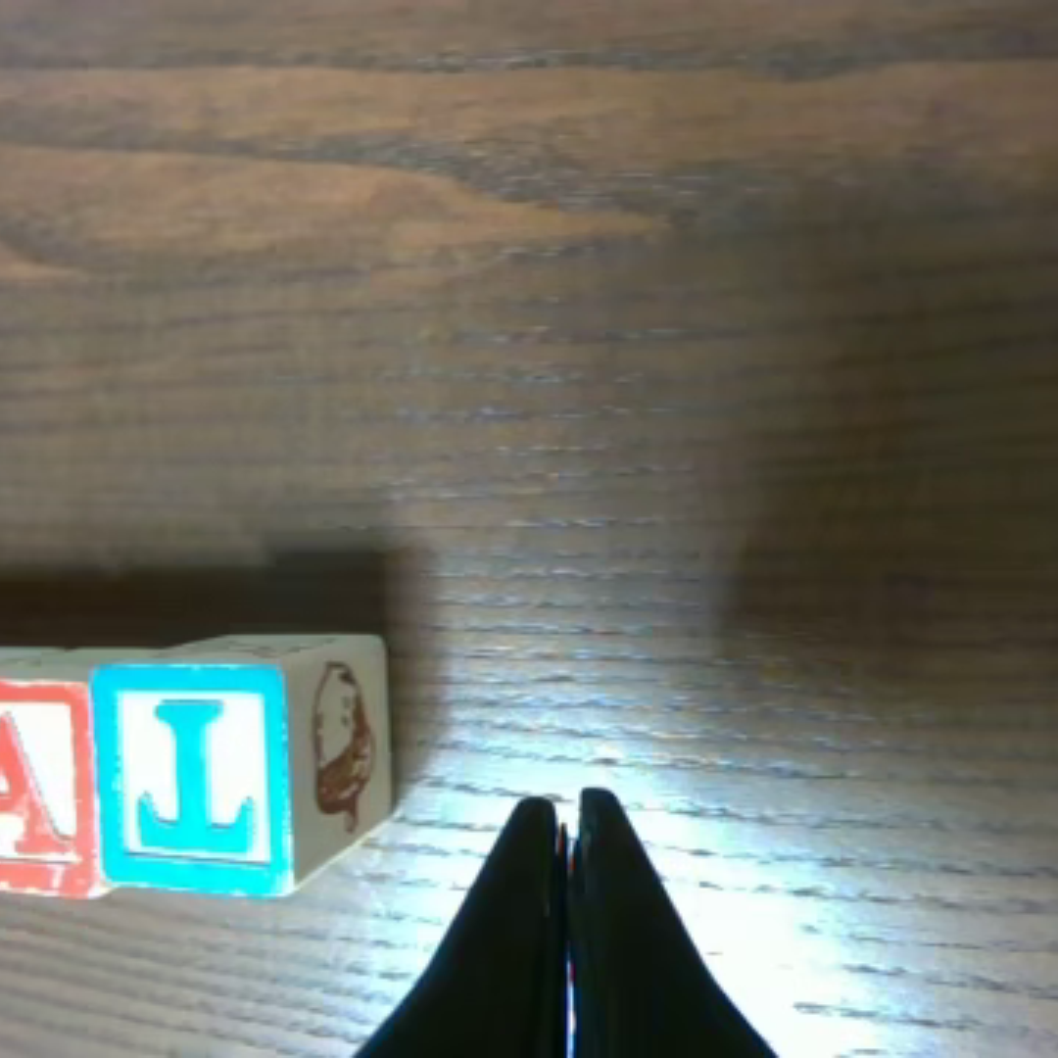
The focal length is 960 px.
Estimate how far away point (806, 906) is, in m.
0.133
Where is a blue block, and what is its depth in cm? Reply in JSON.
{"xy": [189, 718], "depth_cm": 12.4}
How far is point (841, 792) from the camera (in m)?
0.131
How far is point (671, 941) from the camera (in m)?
0.065
